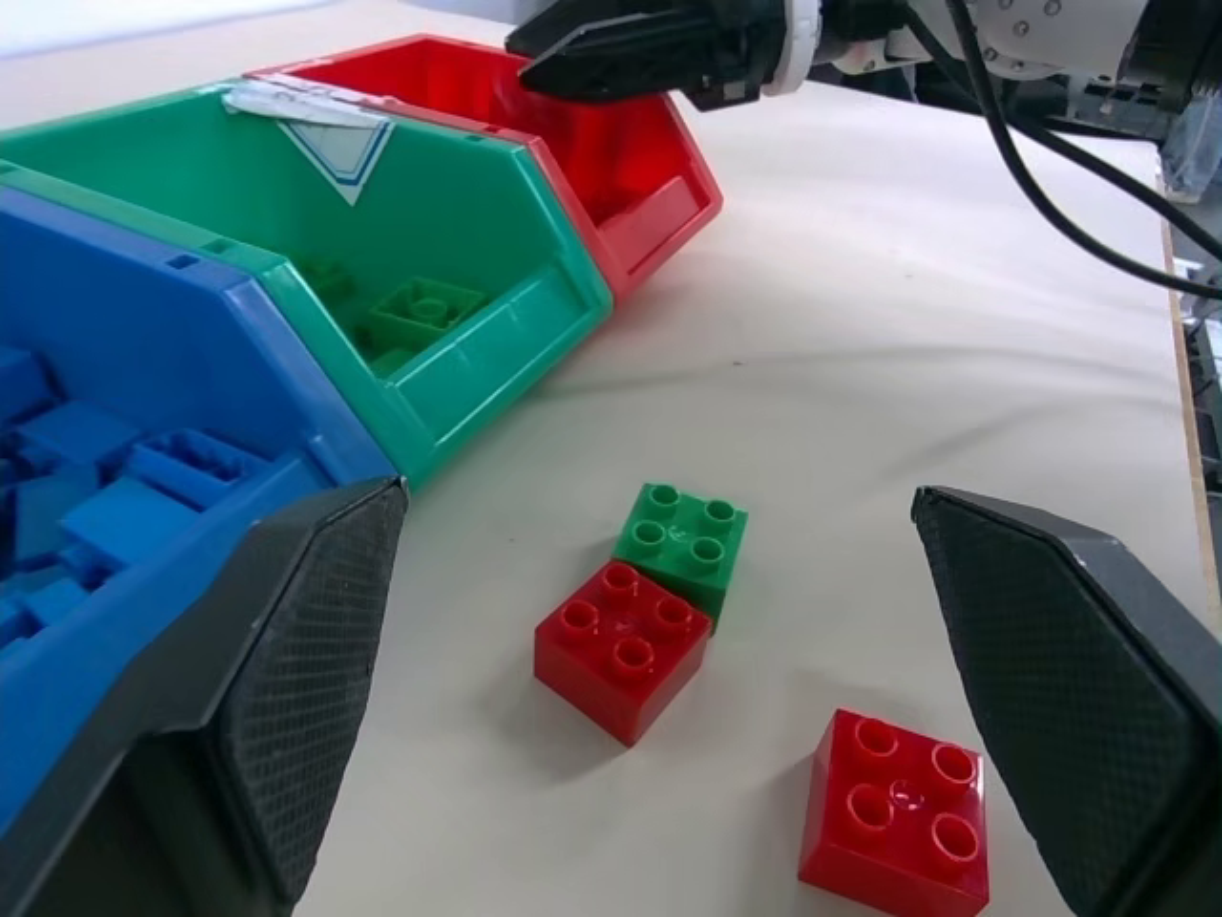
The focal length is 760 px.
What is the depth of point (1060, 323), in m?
0.35
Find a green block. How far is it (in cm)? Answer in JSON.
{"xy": [680, 539], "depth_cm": 20.6}
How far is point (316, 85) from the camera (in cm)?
29.1
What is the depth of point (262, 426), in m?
0.19
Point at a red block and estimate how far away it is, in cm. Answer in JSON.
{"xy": [621, 648], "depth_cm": 17.6}
